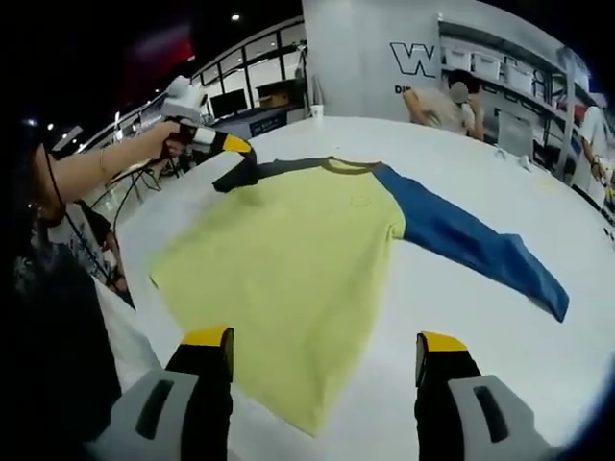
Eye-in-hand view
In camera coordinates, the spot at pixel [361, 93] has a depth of 2.04 m.
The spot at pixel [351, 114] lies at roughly 2.26 m from the camera.
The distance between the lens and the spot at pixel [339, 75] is 1.93 m.
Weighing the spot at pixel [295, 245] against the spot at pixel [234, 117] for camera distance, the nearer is the spot at pixel [295, 245].
